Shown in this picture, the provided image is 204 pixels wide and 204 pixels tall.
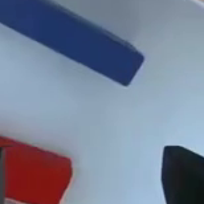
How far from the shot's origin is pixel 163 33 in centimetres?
20.2

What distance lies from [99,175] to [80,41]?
0.07 m

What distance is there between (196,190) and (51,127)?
131 mm

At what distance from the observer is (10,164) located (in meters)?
0.20

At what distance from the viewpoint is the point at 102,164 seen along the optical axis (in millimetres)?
223

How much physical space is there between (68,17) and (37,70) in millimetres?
31

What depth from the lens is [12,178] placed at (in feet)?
0.65

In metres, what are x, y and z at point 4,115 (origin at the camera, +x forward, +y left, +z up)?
(0.204, 0.047, -0.007)

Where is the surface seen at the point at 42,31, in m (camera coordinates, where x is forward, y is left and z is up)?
(0.183, 0.026, 0.031)

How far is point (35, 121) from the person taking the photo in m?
0.21

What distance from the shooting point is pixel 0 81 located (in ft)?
0.65

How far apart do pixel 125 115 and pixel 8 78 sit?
0.197 ft

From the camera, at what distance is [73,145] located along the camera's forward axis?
0.22m

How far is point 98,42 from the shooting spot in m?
0.19

